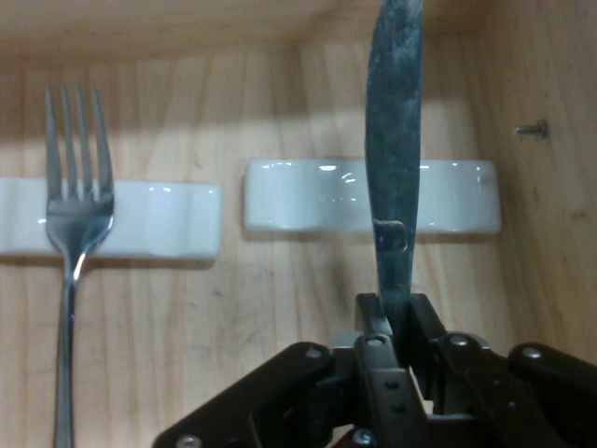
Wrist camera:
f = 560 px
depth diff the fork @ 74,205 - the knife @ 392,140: 8cm
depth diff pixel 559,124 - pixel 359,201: -4cm
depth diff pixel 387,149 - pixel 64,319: -8cm
